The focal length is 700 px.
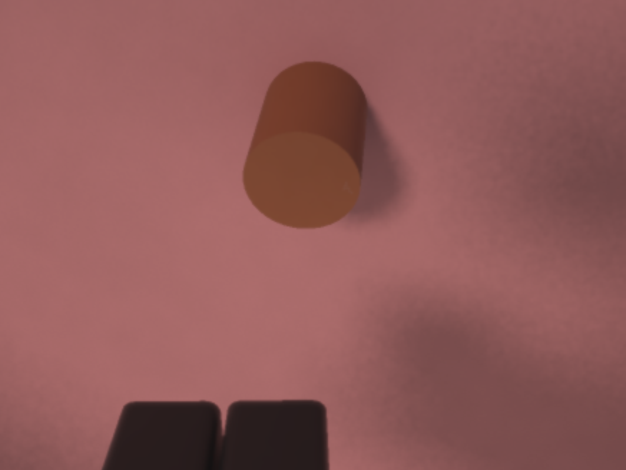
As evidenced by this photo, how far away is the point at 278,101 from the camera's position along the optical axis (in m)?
0.127

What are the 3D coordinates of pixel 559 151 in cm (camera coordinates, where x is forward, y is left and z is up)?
(14.3, -4.9, 1.7)

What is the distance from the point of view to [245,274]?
0.573ft

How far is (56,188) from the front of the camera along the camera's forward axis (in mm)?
163

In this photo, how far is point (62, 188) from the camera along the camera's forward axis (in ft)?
0.533

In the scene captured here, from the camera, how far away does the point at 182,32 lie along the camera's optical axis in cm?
13.4

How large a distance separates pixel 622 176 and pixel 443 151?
3.7 centimetres

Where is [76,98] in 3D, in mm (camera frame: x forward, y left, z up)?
(146, 50, 29)

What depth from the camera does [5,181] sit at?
16.3cm

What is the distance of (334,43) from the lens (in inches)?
5.23

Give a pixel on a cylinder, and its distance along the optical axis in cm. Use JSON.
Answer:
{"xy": [308, 146], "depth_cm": 11.8}

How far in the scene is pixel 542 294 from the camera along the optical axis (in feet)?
0.553
